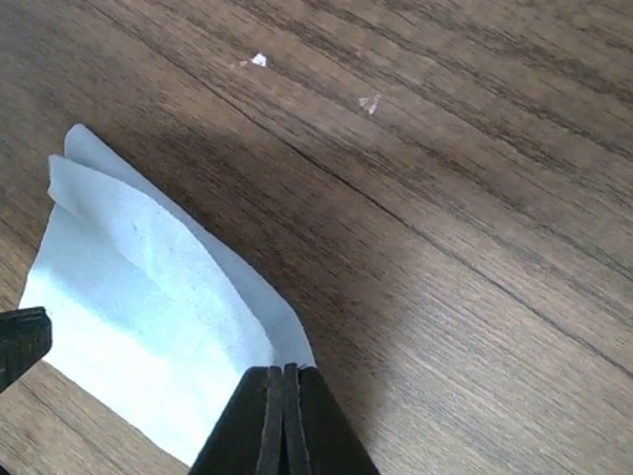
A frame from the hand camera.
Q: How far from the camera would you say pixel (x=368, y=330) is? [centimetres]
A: roughly 17.0 centimetres
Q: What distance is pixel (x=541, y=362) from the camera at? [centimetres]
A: roughly 15.8 centimetres
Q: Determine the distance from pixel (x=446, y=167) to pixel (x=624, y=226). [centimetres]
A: roughly 4.4 centimetres
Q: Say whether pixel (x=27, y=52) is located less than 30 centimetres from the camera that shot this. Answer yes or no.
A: yes
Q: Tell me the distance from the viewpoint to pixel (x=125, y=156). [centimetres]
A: roughly 17.8 centimetres
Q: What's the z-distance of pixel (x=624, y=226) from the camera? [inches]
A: roughly 5.7 inches
